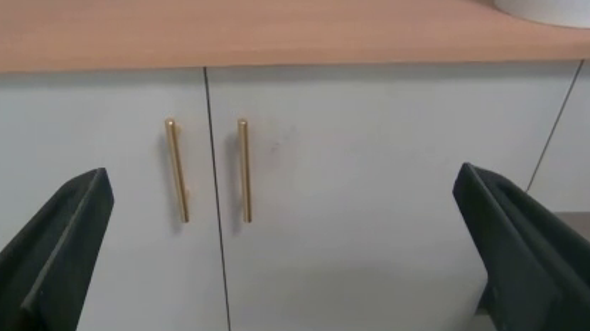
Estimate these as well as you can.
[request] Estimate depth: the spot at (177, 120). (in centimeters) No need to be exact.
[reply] 52
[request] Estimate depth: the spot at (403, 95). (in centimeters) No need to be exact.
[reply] 53
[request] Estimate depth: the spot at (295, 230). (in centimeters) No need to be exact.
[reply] 64
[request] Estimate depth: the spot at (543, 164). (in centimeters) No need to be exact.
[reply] 61
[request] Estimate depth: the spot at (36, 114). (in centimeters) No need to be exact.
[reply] 50
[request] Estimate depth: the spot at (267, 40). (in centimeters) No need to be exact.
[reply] 50
